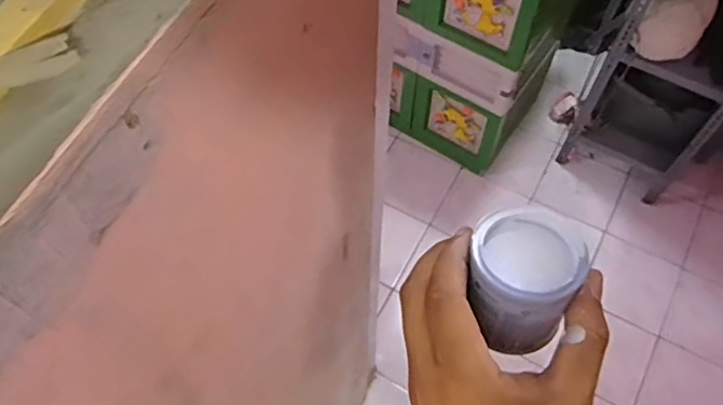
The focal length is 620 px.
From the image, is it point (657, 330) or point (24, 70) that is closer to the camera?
point (24, 70)

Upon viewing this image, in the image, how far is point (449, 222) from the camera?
8.572 ft

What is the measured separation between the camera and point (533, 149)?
2.705m

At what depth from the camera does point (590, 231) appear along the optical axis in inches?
101.36

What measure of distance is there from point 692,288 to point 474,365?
8.383 feet

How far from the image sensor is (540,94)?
109.54 inches

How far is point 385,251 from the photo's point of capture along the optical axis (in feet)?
8.166

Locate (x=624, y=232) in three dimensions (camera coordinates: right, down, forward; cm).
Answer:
(109.9, 12.4, 258.8)

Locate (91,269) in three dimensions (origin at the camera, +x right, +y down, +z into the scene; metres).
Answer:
(-0.128, 0.032, 0.292)

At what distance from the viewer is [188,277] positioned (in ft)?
1.303

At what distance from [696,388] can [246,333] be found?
236.1 cm

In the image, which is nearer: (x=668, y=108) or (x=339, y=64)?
(x=339, y=64)

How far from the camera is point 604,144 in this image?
2.542 metres

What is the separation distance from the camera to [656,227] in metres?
2.588

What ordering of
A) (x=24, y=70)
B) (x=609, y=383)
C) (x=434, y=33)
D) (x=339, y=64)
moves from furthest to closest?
(x=609, y=383) > (x=434, y=33) > (x=339, y=64) > (x=24, y=70)

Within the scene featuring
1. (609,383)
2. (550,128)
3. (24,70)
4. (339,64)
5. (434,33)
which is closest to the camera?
(24,70)

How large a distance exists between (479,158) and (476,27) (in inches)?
28.74

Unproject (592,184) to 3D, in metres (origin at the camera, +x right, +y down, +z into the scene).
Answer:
(1.003, -0.077, 2.681)

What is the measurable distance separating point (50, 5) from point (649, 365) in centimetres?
262.5

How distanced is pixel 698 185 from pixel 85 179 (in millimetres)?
2795

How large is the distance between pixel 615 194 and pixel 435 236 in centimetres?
79.6

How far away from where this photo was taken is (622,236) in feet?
8.455

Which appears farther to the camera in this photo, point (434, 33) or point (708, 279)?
point (708, 279)
